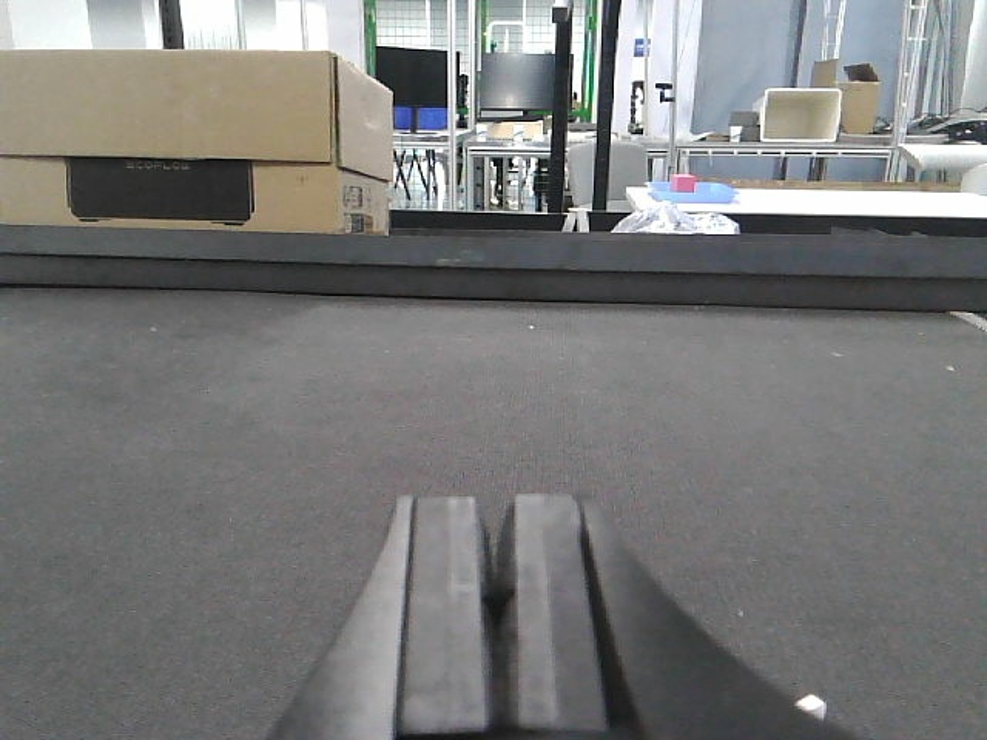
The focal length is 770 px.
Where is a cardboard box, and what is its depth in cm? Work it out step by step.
Location: (165, 139)
Edges: (193, 227), (197, 51)
Span in the image = √((197 - 193)² + (227 - 51)²) = 176 px
Actual span ≈ 20.7 cm
Depth = focal length × actual span / span in the image = 770 × 20.7 / 176 = 90.6 cm
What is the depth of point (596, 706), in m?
0.08
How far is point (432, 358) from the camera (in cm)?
72.7
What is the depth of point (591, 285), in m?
0.91
